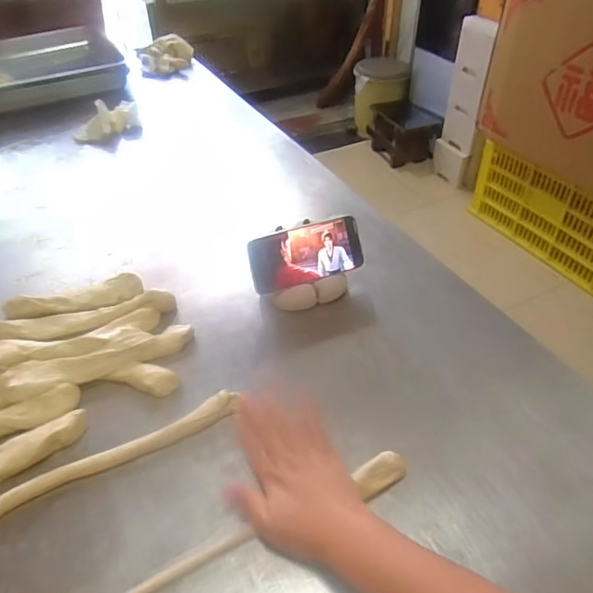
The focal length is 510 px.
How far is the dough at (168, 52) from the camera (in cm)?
145.3
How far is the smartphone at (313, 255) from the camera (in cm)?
67.0
